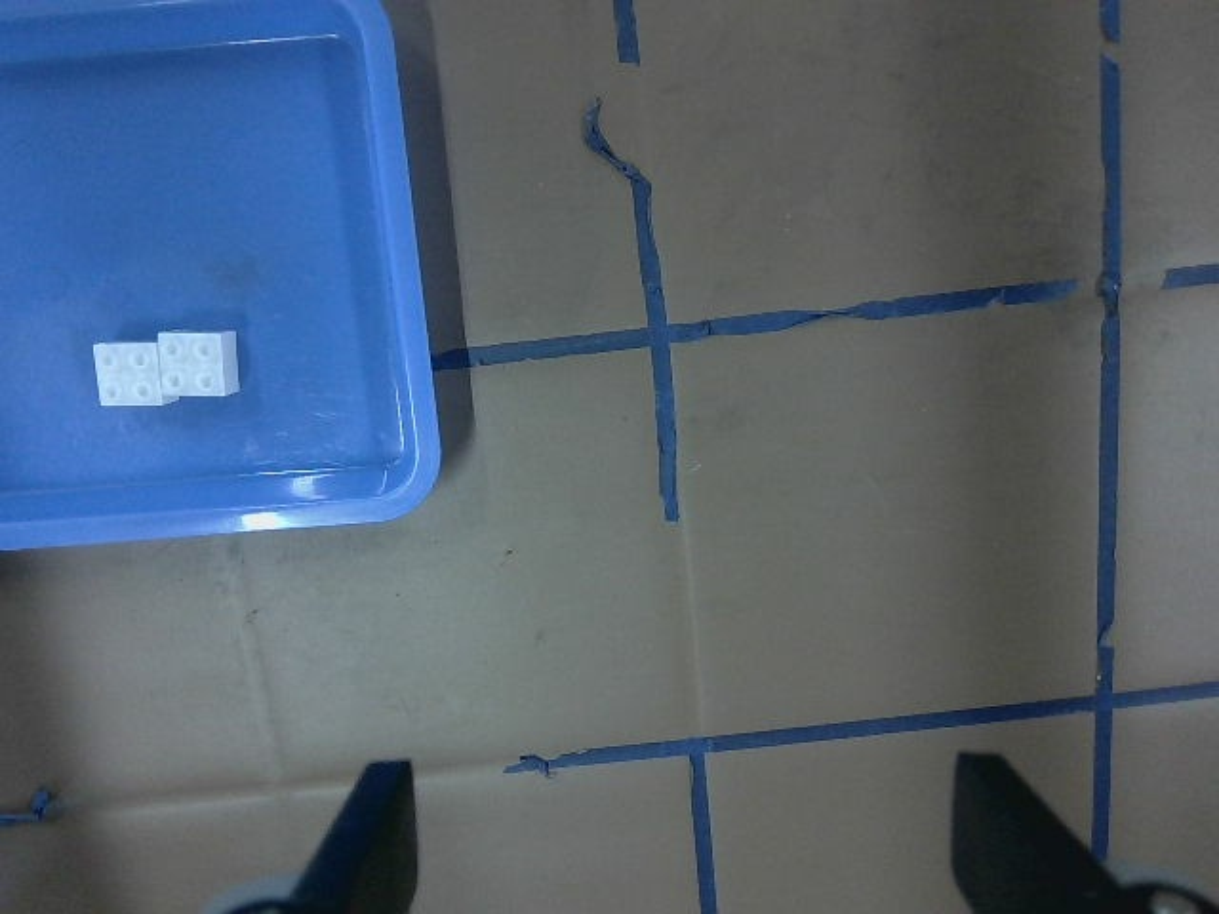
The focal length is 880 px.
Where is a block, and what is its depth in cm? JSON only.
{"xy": [197, 360], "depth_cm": 44.3}
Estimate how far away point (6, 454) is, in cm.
47.3
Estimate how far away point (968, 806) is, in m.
0.14
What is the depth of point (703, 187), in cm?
44.7
